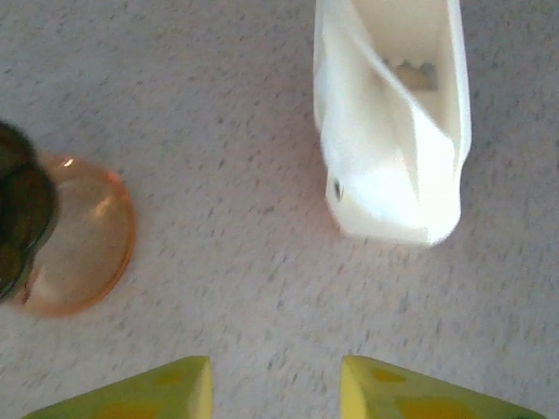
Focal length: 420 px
Between the orange server near <79, 243> and the coffee filter pack near <392, 108>, what's the distance?
a: 10 cm
b: 22 cm
c: 47 cm
-> b: 22 cm
For this image, is the camera closer to the coffee filter pack near <392, 108> or not, when compared with the orange server near <79, 243>?
a: Yes
b: No
-> a: Yes
The surface at <474, 411> — depth?
a: 2 cm
b: 11 cm
c: 4 cm
d: 7 cm
-> d: 7 cm
In this picture, how far from the camera is the surface at <530, 294>?
a: 6 cm
b: 13 cm
c: 49 cm
d: 25 cm
-> d: 25 cm
is the camera less than 11 cm away from the surface at <503, 273>
a: No
b: Yes
-> a: No
What's the z-distance of the surface at <525, 264> from the camera?
a: 25 cm
b: 16 cm
-> a: 25 cm
Quick one: depth of the surface at <128, 222>?
a: 61 cm
b: 13 cm
c: 28 cm
-> c: 28 cm
